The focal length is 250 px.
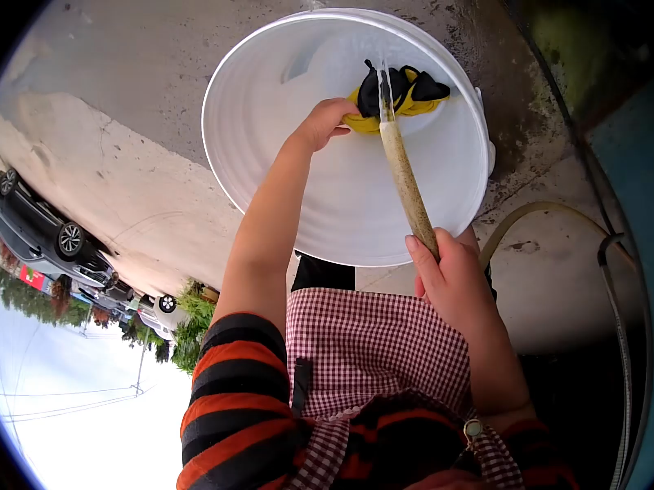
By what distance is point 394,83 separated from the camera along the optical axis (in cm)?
38.3

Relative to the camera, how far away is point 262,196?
0.28m

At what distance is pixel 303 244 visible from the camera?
0.35 metres

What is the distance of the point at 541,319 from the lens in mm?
1553

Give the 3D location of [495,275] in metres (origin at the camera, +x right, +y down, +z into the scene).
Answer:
(0.706, 0.126, 0.875)

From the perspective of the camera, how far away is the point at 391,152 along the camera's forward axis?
22.3 centimetres

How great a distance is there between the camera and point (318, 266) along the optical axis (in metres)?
0.48

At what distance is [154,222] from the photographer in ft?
5.36

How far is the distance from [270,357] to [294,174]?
0.691ft

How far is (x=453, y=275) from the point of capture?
202mm

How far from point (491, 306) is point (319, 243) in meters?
0.23

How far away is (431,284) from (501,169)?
0.48 meters

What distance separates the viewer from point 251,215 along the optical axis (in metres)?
0.27

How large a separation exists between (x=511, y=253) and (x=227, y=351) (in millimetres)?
937

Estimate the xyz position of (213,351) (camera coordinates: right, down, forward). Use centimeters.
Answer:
(-9.1, 8.3, 17.2)

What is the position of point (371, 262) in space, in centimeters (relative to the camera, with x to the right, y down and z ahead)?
(5.7, 2.2, 32.0)
